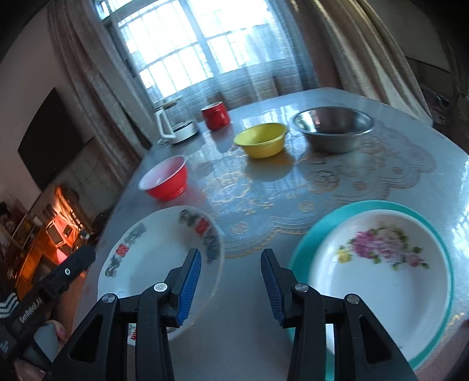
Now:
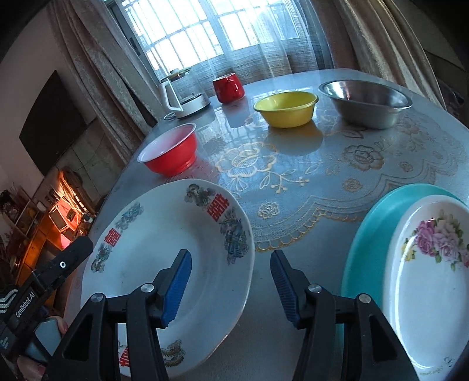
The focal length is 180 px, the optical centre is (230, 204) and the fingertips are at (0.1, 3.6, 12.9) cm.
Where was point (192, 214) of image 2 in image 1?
[183, 232]
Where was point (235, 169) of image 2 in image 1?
[218, 196]
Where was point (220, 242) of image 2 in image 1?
[203, 251]
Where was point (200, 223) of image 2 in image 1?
[189, 239]
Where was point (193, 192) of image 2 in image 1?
[184, 216]
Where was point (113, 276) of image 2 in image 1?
[123, 280]
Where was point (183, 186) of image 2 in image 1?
[176, 211]
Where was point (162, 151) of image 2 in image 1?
[159, 180]
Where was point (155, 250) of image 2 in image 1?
[155, 260]
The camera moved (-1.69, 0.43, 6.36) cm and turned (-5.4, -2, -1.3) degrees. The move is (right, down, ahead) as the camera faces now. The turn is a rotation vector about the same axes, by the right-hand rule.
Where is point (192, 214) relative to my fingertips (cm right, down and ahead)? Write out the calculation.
Match in image 1: (183, 232)
Lens distortion: small
Corrected for the turn = (183, 232) rotated by (5.4, 2, 1.3) degrees = (190, 214)
Shift in x = 190 − 192 = -2 px, too small to triangulate
Estimated depth ≈ 16.4 cm
Right of the camera = (x − centre x) × depth ÷ focal length = (192 − 230) × 16.4 ÷ 180 = -3.5 cm
Down from the camera = (y − centre y) × depth ÷ focal length = (214 − 204) × 16.4 ÷ 180 = 0.9 cm
Offset = (right, down, depth) − fingertips = (-3.5, 0.9, 16.4) − (0.1, 3.6, 12.9) = (-3.6, -2.7, 3.5) cm
Between the fingers? no
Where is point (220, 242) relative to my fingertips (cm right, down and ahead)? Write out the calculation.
Match in image 1: (203, 251)
Lens distortion: too large to triangulate
Estimated depth ≈ 13.4 cm
Right of the camera = (x − centre x) × depth ÷ focal length = (220 − 230) × 13.4 ÷ 180 = -0.7 cm
Down from the camera = (y − centre y) × depth ÷ focal length = (242 − 204) × 13.4 ÷ 180 = 2.8 cm
Offset = (right, down, depth) − fingertips = (-0.7, 2.8, 13.4) − (0.1, 3.6, 12.9) = (-0.8, -0.8, 0.5) cm
Between the fingers? maybe
